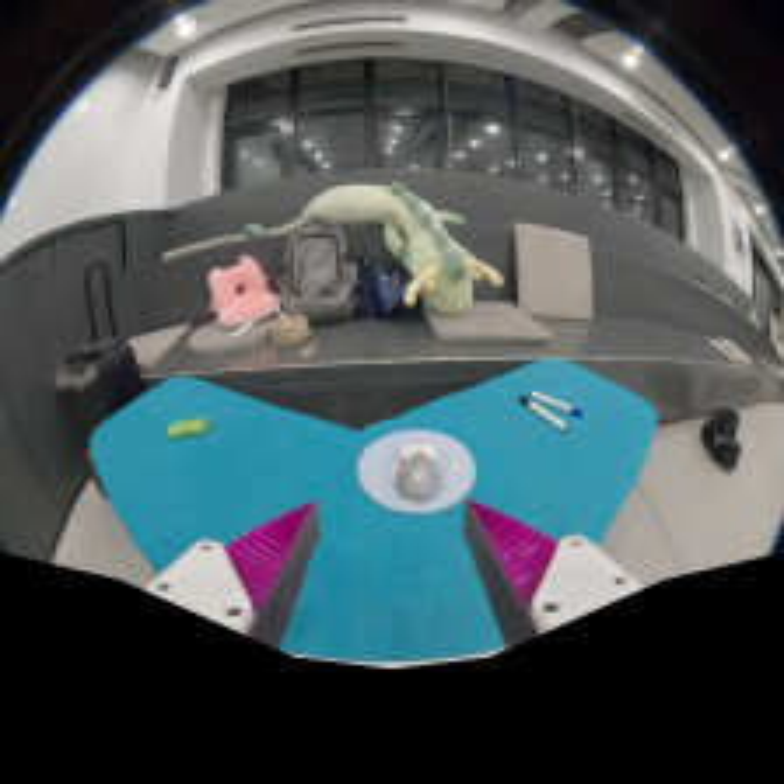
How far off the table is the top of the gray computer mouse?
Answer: 4.7 centimetres
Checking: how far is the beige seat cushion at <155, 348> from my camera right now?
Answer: 101.8 centimetres
